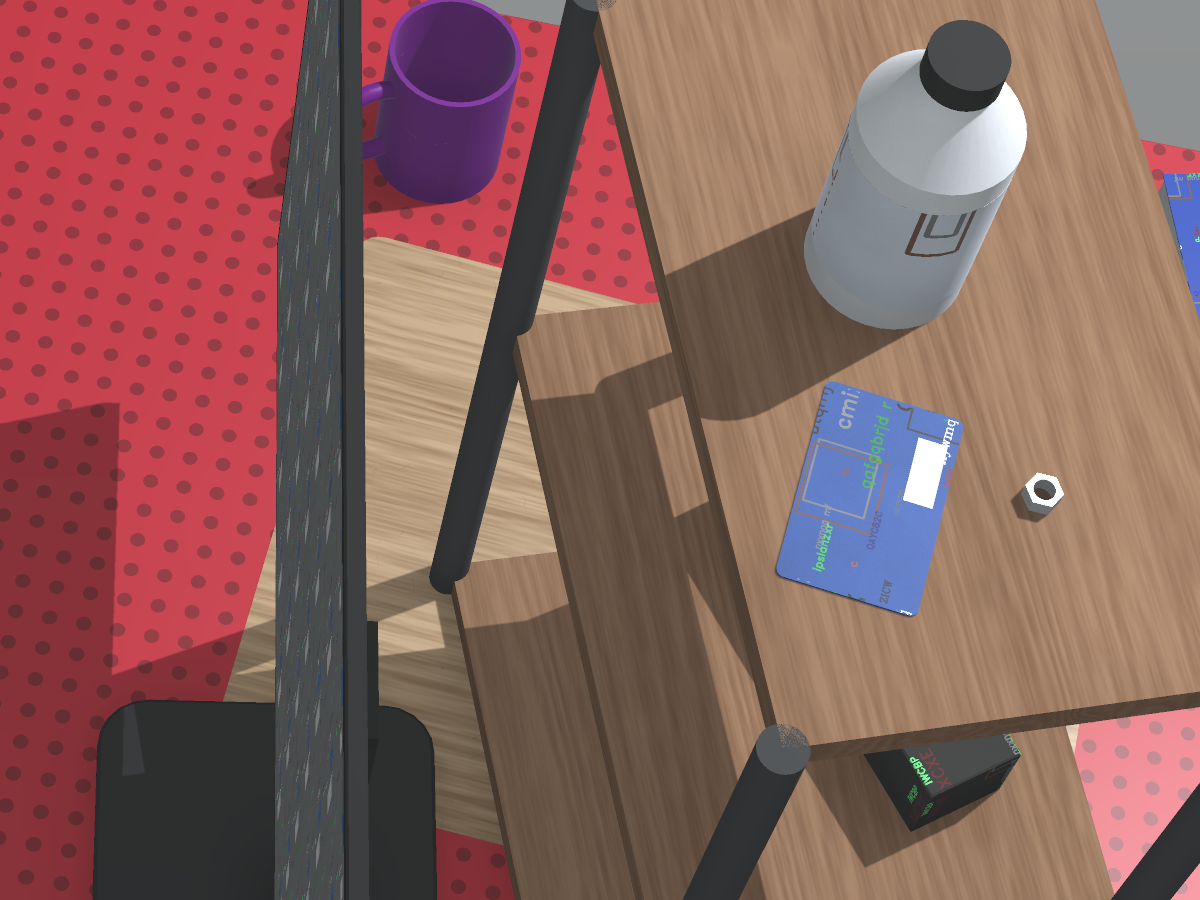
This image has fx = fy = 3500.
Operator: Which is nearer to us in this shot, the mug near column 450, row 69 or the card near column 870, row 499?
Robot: The card
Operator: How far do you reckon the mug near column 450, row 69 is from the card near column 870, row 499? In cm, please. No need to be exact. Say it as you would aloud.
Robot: Seventy-three centimetres
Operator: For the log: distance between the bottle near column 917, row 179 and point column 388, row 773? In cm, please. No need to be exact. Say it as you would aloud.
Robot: Sixty-three centimetres
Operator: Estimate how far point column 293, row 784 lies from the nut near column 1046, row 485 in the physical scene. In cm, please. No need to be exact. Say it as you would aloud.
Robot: Thirty-seven centimetres
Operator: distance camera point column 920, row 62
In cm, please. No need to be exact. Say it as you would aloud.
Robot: One hundred twenty-four centimetres
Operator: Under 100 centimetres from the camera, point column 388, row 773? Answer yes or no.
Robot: No
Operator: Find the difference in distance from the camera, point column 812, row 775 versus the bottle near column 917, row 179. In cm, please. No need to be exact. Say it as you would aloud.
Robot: Twenty-seven centimetres
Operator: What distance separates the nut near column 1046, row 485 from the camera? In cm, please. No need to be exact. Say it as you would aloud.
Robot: One hundred thirty centimetres
